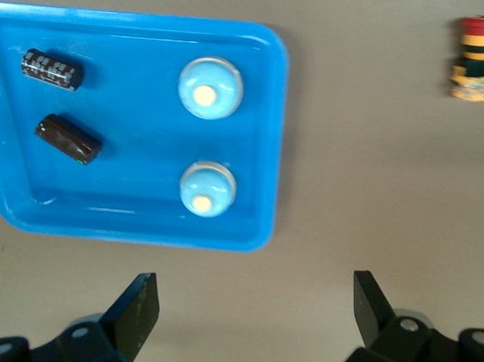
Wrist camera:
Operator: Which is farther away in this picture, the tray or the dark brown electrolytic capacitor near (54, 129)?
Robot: tray
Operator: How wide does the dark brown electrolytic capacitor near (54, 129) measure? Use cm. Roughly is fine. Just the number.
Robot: 3
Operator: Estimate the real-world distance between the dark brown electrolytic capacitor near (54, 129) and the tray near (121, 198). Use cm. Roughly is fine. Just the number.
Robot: 11
